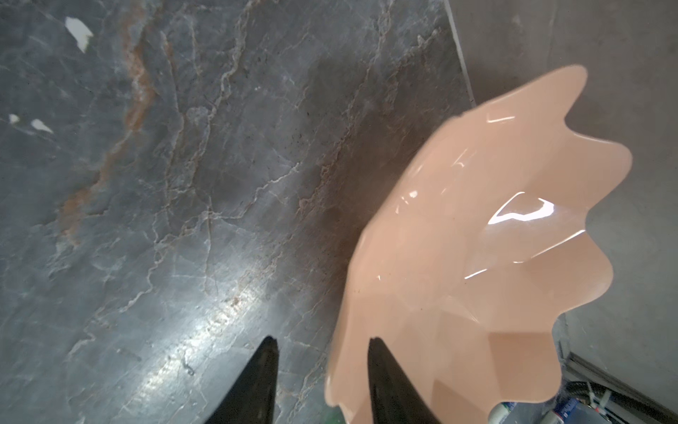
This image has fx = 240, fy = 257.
The Euclidean distance from the gripper fingertips to the peach plate at pixel (x=476, y=255) is eighteen centimetres.
